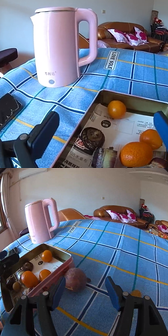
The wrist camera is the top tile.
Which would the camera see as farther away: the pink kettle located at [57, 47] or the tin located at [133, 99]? It's the pink kettle.
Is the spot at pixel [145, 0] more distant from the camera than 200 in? no
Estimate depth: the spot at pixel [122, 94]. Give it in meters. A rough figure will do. 0.21 m.
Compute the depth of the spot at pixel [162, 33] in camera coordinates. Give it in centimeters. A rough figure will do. Roughly 279 cm.
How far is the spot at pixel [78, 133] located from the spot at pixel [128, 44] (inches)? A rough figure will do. About 84 in apart.
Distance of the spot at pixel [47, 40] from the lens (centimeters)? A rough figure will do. Depth: 26 cm.
